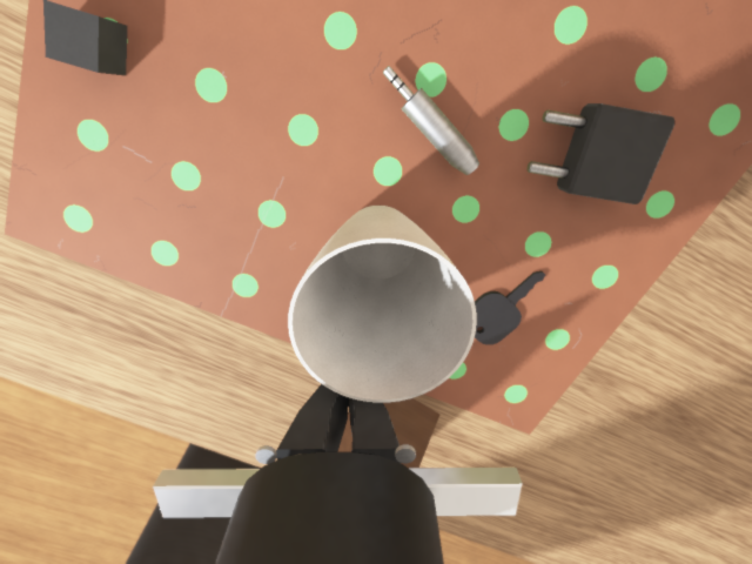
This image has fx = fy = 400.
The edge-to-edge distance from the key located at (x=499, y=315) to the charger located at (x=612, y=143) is 37 mm.
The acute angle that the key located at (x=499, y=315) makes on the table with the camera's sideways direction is 48 deg.
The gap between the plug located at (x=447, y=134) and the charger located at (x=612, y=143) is 20 mm.
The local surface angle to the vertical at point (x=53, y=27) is 90 deg.
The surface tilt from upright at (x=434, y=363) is 4 deg.
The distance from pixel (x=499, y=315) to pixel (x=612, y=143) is 85 mm.
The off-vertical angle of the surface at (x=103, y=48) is 1 deg.
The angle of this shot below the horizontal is 66 deg.
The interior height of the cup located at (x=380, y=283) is 70 mm.
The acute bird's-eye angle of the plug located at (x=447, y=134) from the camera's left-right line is 45 deg.
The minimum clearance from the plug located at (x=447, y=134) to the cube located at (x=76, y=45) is 94 mm.
